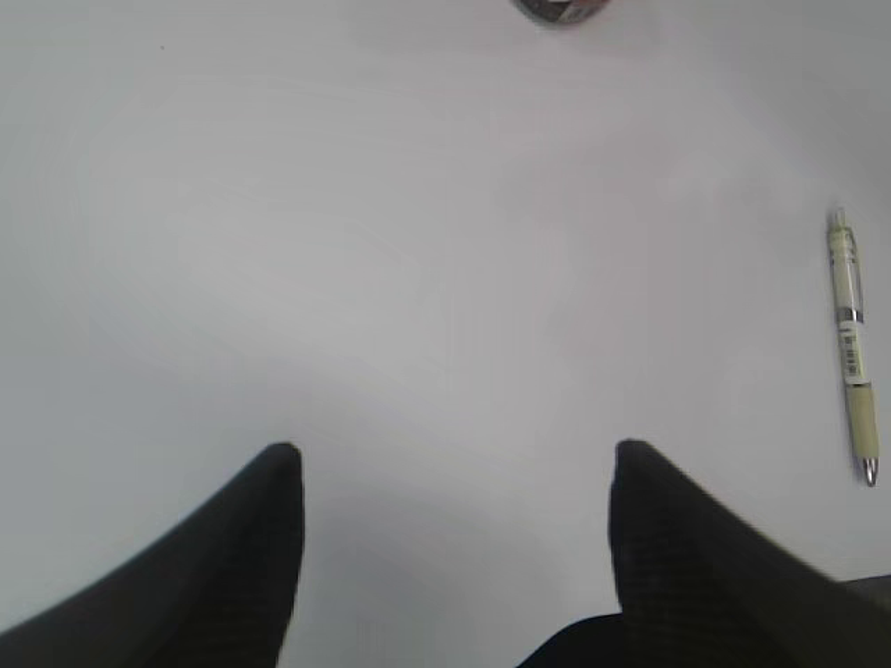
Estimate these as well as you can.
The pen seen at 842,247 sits 13 inches from the gripper's fingertips.
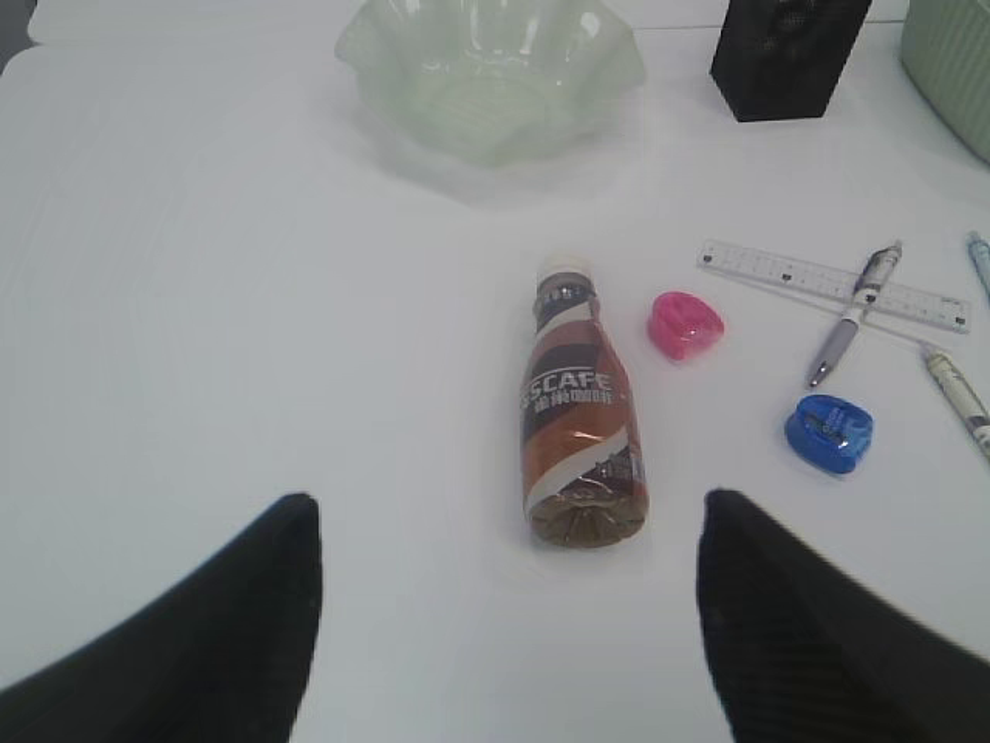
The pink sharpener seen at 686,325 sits 14 inches from the gripper's fingertips.
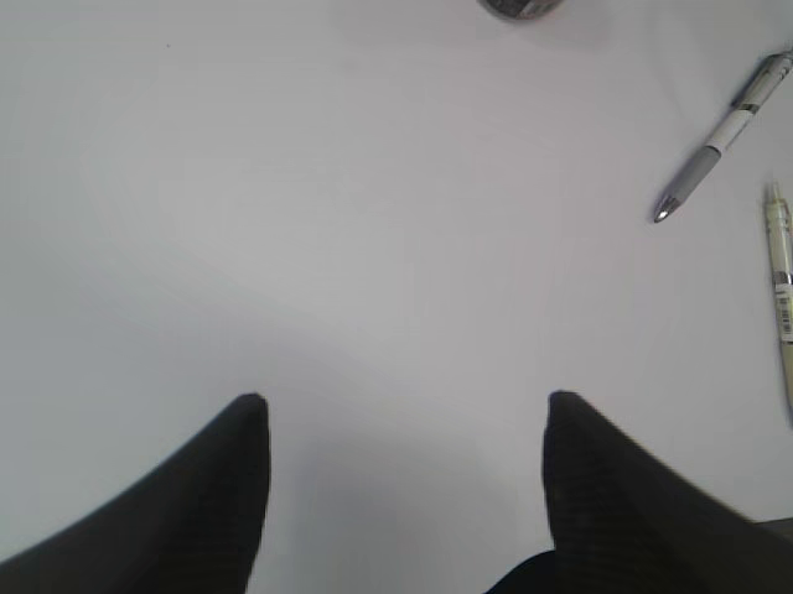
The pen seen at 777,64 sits 14 inches from the gripper's fingertips.
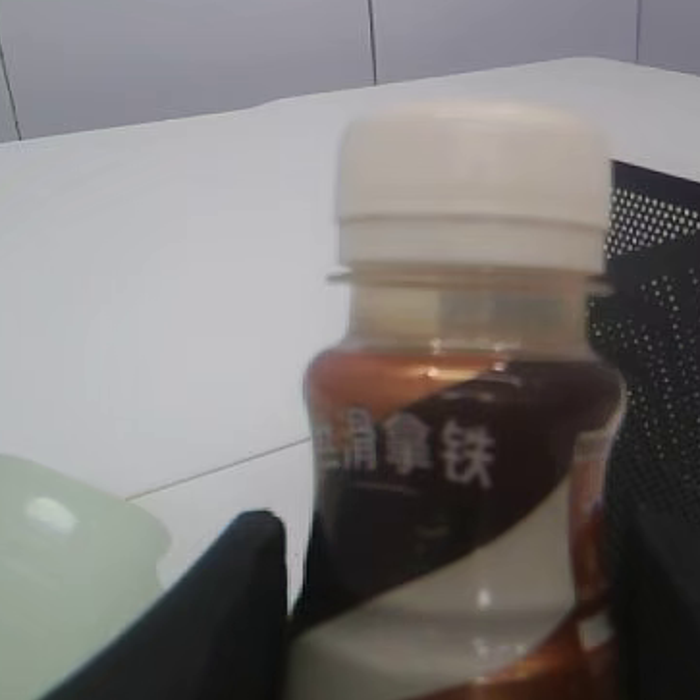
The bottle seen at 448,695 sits 1 inch from the gripper's fingertips.
